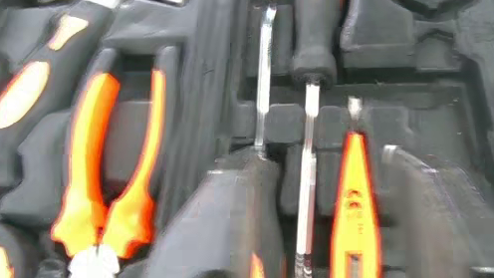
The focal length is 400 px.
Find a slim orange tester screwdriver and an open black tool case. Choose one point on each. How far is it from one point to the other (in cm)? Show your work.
Slim orange tester screwdriver: pixel (355, 227), depth ≈ 15.4 cm
Open black tool case: pixel (493, 59), depth ≈ 17.4 cm
Difference across the image ≈ 9.6 cm
Depth difference = 17.4 - 15.4 = 2.0 cm
Total distance = √(difference across the image² + depth difference²) = √(9.6² + 2.0²) = 9.8 cm
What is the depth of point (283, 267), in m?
0.16
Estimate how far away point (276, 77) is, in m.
0.19
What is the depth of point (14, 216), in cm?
17.6
